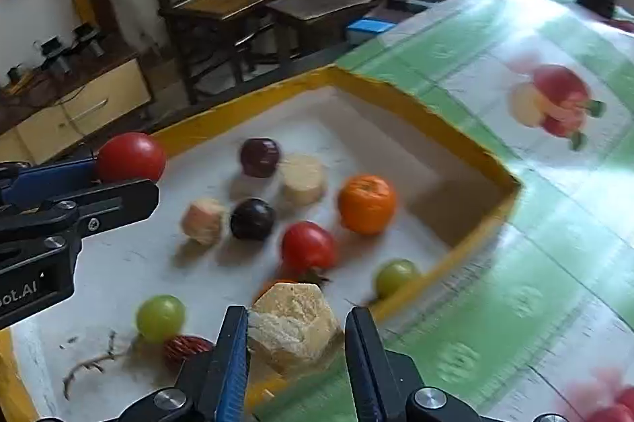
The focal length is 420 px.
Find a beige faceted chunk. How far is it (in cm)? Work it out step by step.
Pixel: (296, 326)
Edges: (257, 355), (325, 296)
Size in the image = sqrt((325 - 257)**2 + (355 - 296)**2) = 90 px
True size ~ 2.5 cm
Distance = focal length * true size / size in the image = 420 * 2.5 / 90 = 11.7 cm
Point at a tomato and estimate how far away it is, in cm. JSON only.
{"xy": [130, 155], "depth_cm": 17.2}
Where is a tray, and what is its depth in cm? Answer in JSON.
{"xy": [421, 111], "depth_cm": 25.7}
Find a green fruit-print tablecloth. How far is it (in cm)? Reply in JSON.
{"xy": [623, 242], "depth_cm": 21.6}
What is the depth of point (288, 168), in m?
0.268
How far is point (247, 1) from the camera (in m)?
1.370
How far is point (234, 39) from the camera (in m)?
1.336
